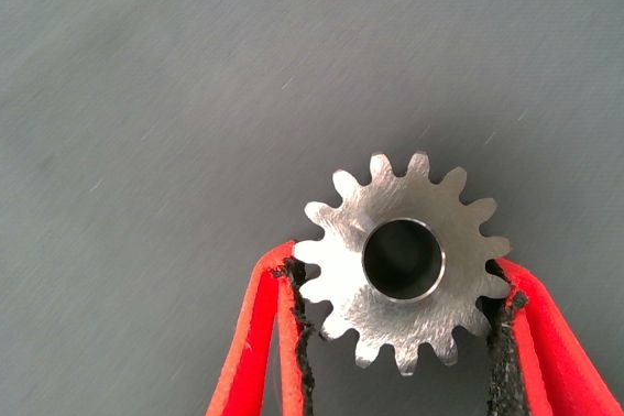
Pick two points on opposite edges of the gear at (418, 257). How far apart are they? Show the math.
Actual size ~ 4.2 cm
Endpoints: (301, 286), (502, 237)
Apparent size = sqrt((502 - 301)**2 + (286 - 237)**2) = 207 px
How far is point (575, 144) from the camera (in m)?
0.110
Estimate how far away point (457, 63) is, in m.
0.113
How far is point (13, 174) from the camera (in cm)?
10.9
